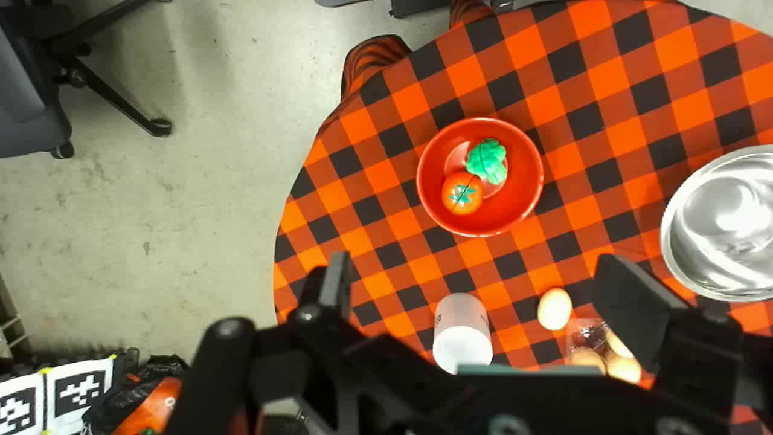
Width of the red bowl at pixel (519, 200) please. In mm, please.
168mm.
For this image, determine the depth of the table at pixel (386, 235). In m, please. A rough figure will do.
0.71m.
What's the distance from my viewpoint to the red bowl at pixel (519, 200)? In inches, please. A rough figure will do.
24in.
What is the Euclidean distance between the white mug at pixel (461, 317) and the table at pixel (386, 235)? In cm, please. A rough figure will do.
17cm.
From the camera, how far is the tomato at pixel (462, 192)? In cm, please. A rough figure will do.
63cm.
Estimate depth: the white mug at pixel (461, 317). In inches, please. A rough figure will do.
25in.
